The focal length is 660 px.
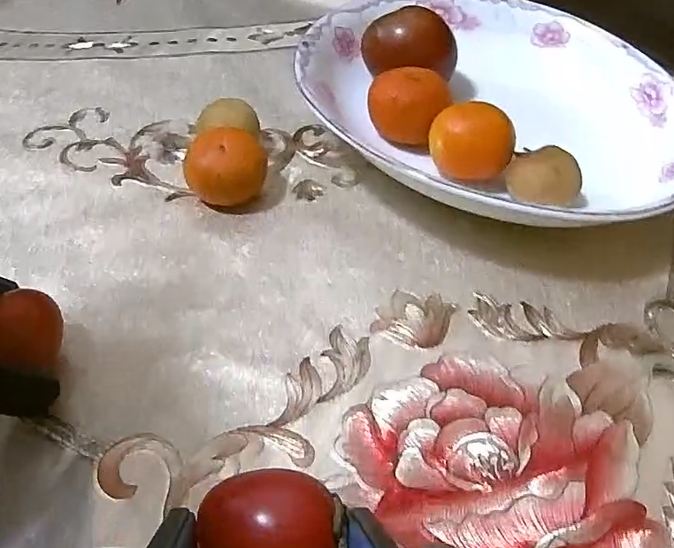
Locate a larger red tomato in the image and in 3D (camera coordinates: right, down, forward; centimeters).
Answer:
(268, 530), at (-1.3, 5.1, 12.3)

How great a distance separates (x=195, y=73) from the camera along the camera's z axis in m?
0.309

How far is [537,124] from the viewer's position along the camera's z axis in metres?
0.282

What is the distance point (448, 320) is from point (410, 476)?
59 mm

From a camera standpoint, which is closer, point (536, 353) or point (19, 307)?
point (19, 307)

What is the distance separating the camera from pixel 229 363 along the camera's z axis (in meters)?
0.196

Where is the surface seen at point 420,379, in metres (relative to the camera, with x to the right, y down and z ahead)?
(0.025, 0.031, 0.195)

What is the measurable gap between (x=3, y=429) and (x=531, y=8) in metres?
0.311

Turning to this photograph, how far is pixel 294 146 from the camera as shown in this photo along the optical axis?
0.273 meters

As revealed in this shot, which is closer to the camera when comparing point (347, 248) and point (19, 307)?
point (19, 307)

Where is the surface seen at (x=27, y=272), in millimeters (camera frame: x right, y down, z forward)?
(-109, -3, 215)

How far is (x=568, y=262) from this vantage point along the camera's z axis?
23.4 centimetres

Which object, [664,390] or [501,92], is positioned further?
[501,92]

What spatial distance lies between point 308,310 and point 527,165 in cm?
9.6

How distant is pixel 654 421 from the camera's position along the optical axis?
18.8 cm

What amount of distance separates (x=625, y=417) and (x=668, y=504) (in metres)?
0.031

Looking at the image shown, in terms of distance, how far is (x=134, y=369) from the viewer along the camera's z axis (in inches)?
7.55

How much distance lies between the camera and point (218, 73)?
310mm
